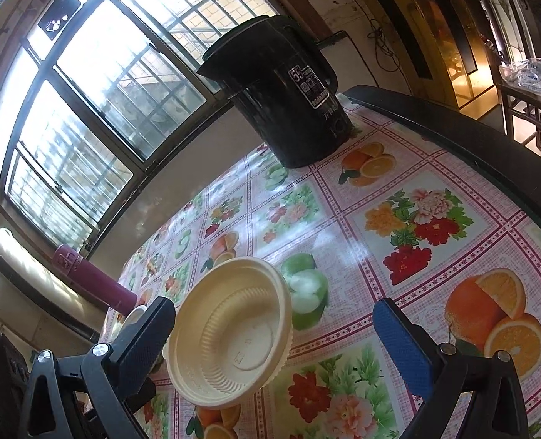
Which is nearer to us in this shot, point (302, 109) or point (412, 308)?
point (412, 308)

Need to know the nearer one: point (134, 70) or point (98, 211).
point (134, 70)

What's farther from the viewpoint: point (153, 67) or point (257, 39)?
point (153, 67)

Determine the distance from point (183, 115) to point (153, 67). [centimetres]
38.6 centimeters

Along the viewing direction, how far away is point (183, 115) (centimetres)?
128.4 centimeters

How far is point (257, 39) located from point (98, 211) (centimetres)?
173.8 centimeters

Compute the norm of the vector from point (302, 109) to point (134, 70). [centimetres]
137.1 centimeters

